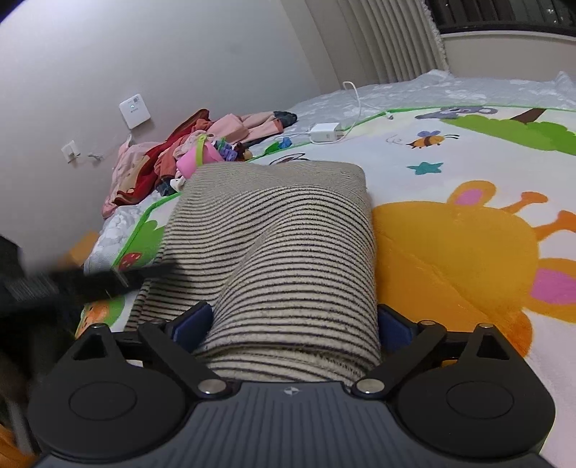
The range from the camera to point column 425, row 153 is 29.7 cm.
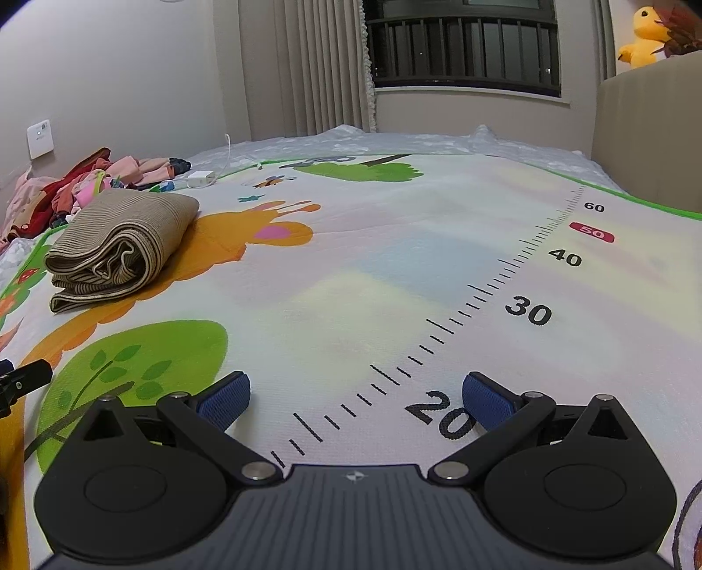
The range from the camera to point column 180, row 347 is 18.3 cm.
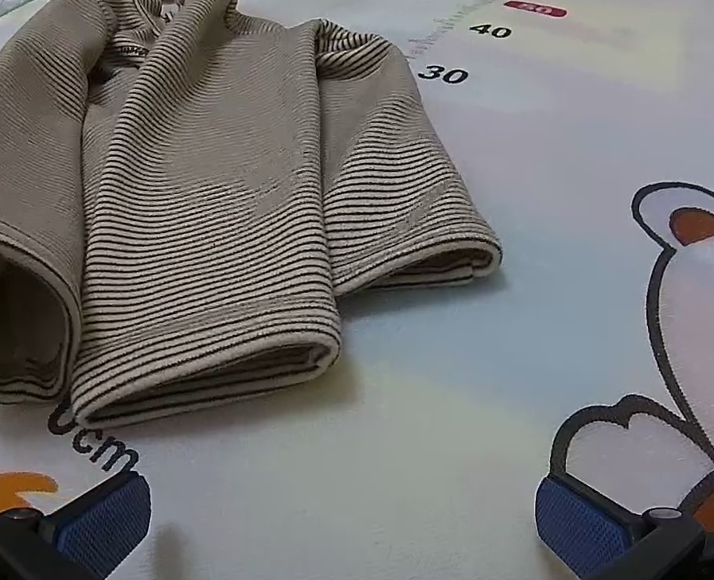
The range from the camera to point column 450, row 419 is 17.3 cm.
